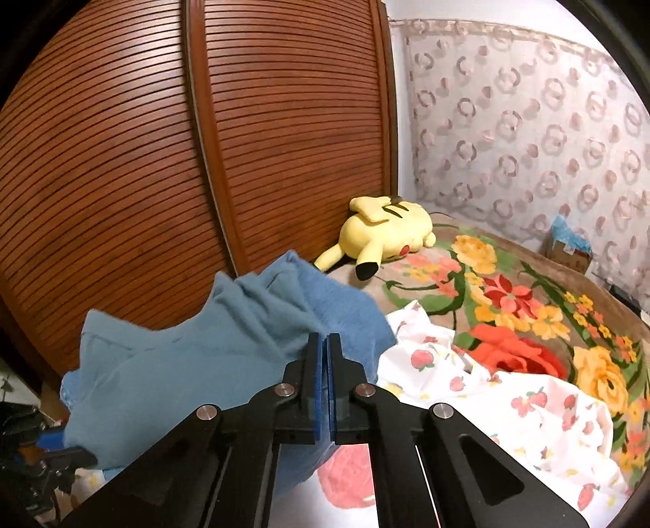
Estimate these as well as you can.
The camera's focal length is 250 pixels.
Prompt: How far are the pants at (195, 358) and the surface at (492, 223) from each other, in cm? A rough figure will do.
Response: About 188 cm apart.

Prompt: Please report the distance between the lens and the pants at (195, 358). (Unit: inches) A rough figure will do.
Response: 6 in.

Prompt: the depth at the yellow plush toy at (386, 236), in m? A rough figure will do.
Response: It's roughly 0.77 m from the lens.

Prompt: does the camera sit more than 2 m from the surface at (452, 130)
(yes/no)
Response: no

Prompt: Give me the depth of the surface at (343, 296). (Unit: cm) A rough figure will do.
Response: I'd estimate 15 cm.

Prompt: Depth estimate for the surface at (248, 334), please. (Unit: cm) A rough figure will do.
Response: About 16 cm.

